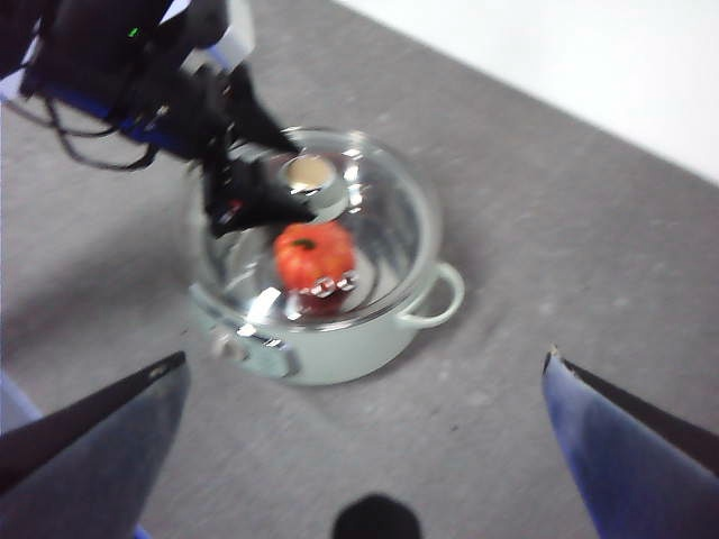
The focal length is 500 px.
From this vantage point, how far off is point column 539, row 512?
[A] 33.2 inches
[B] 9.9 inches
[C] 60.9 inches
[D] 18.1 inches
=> [D]
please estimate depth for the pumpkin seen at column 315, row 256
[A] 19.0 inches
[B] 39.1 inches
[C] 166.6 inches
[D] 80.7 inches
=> [A]
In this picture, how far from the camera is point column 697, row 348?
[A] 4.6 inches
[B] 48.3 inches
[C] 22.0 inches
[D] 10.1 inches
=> [C]
